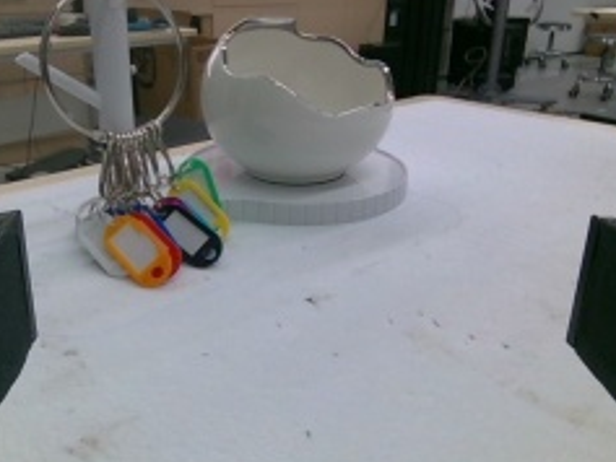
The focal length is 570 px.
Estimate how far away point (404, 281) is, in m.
0.296
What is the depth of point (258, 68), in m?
0.430
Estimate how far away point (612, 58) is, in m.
4.053
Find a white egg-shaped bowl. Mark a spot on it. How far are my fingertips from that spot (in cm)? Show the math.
Where the fingertips would meet: at (292, 242), depth ≈ 11.4 cm
White egg-shaped bowl: at (331, 123), depth ≈ 35.3 cm
Ahead = object depth − fingertip depth = 35.3 − 11.4 = 23.9 cm
Right of the fingertips ≈ 4.5 cm
Down from the fingertips ≈ -5.9 cm
Total distance = √(ahead² + right² + down²) = √(23.9² + 4.5² + (-5.9)²) = 25.0 cm
